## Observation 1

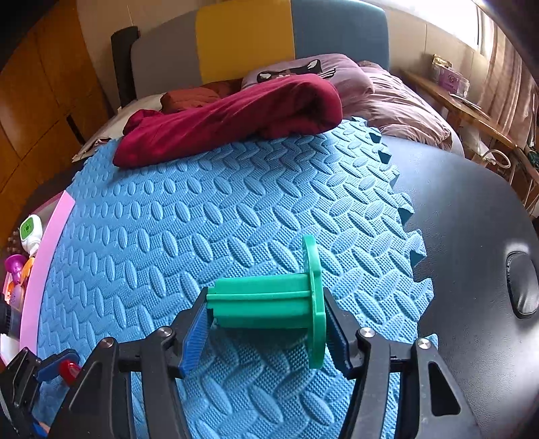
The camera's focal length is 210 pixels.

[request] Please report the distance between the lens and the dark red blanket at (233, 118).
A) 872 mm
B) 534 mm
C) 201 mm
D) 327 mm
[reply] C)
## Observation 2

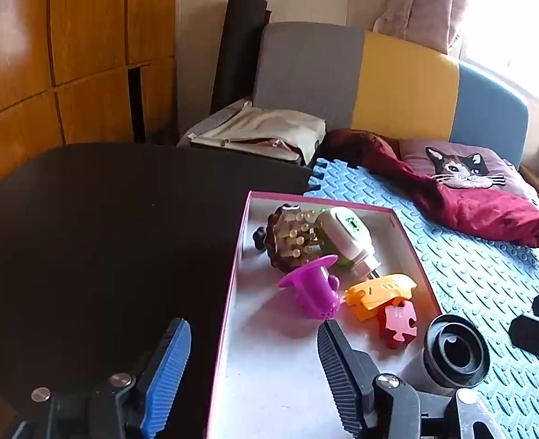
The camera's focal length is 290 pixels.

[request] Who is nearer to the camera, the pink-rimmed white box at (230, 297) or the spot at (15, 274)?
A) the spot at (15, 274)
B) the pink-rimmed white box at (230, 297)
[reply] B)
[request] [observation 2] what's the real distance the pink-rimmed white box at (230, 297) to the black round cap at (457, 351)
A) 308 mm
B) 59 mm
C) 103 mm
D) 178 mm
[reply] D)
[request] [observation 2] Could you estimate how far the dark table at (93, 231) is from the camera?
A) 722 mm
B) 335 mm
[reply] B)
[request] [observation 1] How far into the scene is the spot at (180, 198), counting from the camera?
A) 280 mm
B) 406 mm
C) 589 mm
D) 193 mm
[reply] D)
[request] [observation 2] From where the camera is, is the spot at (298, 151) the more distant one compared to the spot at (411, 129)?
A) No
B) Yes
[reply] A)
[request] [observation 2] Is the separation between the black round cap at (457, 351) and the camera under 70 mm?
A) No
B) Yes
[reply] A)
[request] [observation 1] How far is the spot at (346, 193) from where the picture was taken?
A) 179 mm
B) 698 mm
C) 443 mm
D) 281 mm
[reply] A)
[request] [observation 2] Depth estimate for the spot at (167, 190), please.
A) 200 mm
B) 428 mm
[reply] B)
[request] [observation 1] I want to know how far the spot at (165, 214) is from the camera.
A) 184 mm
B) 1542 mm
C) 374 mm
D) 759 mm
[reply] A)
